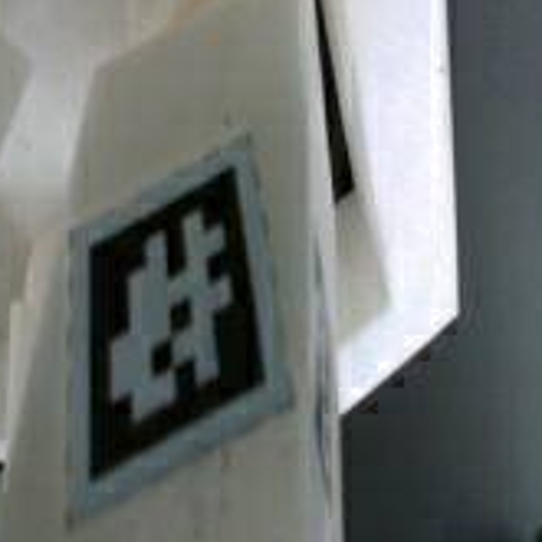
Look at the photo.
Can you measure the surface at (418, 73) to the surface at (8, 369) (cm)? They're about 10.5 cm apart.
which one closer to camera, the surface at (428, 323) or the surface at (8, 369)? The surface at (8, 369) is closer.
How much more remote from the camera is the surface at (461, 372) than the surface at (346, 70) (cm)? by 11.6 cm
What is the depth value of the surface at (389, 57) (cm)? It's about 11.2 cm away.
